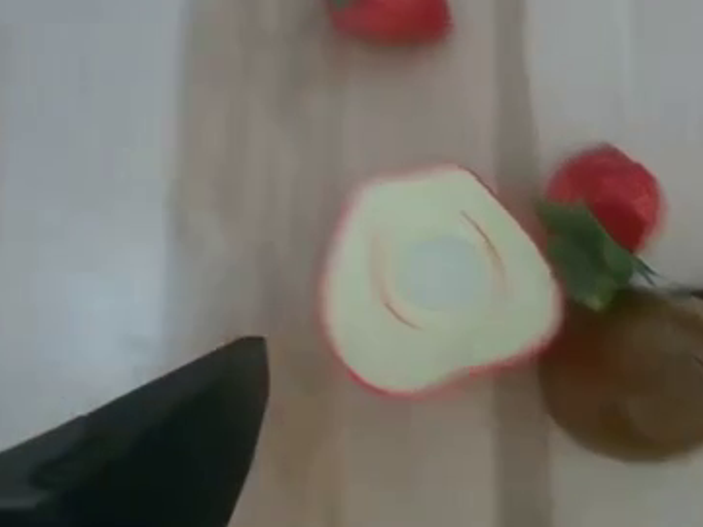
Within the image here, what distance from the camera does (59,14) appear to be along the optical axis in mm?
185

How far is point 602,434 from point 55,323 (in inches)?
5.64

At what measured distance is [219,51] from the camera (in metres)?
0.183

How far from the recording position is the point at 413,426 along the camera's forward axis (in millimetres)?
171

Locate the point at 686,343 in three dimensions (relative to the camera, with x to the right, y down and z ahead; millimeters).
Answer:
(81, 20, 143)

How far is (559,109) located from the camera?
0.181m

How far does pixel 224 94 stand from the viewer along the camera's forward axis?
0.596 feet

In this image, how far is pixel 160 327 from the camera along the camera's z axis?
0.175 meters

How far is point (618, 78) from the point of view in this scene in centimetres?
18.2

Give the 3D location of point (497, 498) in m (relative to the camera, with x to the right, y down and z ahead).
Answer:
(0.040, 0.064, 0.168)

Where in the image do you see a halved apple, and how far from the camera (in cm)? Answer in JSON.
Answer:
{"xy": [441, 281], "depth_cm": 14.6}

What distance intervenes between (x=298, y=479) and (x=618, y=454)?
0.083m

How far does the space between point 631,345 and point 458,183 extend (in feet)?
0.191

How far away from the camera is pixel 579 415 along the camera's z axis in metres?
0.156

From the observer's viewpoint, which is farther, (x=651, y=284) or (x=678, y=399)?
(x=651, y=284)

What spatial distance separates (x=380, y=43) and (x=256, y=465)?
12.2 centimetres

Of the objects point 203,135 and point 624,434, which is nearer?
point 624,434
